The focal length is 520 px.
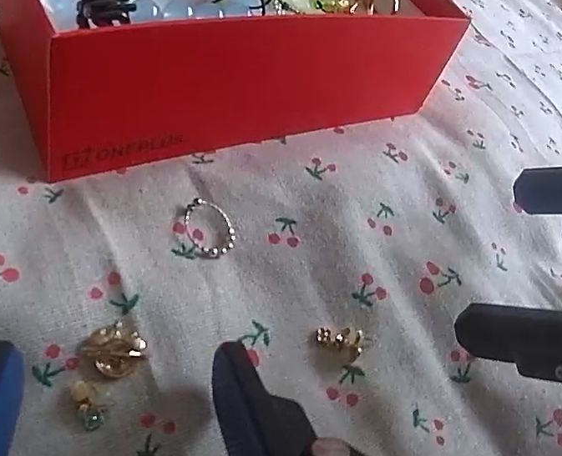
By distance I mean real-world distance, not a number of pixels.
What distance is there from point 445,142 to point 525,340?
117 mm

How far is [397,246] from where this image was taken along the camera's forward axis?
0.179m

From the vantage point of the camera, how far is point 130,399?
0.116 meters

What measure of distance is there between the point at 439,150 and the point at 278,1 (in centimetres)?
9.4

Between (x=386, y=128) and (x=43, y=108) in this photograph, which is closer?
(x=43, y=108)

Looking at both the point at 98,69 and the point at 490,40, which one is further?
the point at 490,40

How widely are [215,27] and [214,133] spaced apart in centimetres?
4.5

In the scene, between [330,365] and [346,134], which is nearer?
[330,365]

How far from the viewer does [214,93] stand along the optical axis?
15.4 cm

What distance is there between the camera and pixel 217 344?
0.442ft

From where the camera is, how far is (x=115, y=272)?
5.22 inches

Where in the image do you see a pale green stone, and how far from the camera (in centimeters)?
(87, 404), 11.0 centimeters

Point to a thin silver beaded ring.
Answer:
[208,228]

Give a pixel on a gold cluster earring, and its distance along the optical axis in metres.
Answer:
[112,348], 0.120 metres

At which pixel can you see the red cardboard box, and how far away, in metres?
[244,95], 0.162 metres

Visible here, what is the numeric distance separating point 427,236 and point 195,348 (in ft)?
0.328

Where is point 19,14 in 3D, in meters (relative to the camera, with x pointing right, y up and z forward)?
(-0.077, 0.068, 0.134)

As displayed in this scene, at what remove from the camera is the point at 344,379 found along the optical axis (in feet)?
0.469

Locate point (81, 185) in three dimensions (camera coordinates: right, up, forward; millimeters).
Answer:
(-60, 13, 147)

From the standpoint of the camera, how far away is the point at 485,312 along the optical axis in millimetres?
140

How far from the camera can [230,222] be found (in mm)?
161
